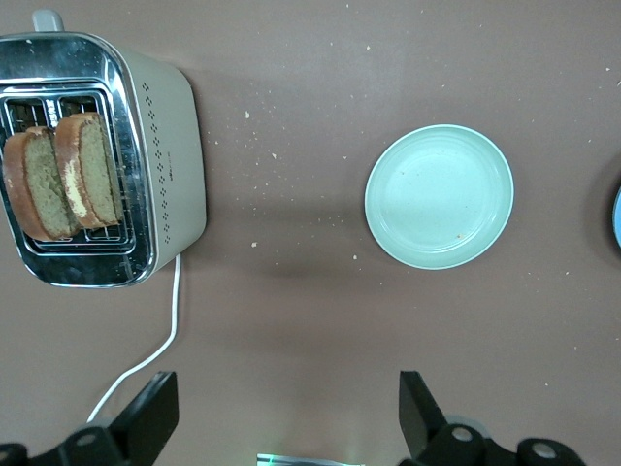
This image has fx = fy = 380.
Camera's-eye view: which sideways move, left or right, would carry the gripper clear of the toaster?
right
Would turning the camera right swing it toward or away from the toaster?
away from
